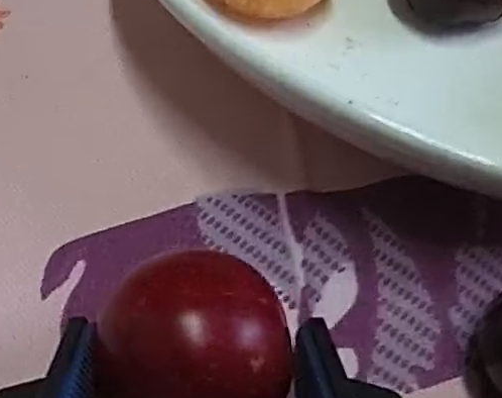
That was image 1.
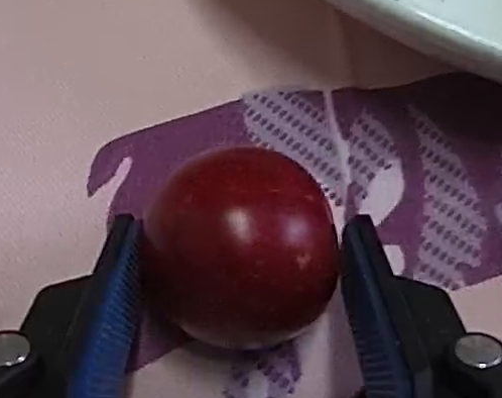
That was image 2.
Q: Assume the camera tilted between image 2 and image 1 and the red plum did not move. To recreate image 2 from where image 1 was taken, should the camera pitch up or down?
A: Down.
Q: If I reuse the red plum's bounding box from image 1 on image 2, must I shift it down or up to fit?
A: Up.
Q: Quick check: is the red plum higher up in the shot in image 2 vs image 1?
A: Yes.
